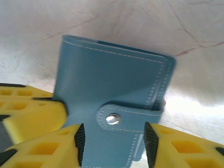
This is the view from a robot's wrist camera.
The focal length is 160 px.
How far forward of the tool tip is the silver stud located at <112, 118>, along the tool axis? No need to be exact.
2 cm
